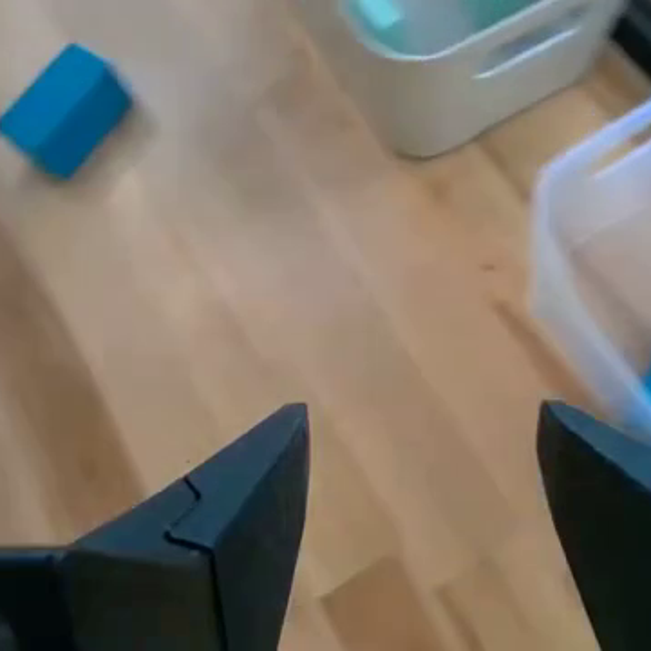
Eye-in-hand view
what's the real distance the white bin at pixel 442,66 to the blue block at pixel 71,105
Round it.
About 19 cm.

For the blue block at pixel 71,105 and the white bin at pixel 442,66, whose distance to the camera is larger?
The blue block.

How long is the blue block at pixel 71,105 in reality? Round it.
About 6 cm.

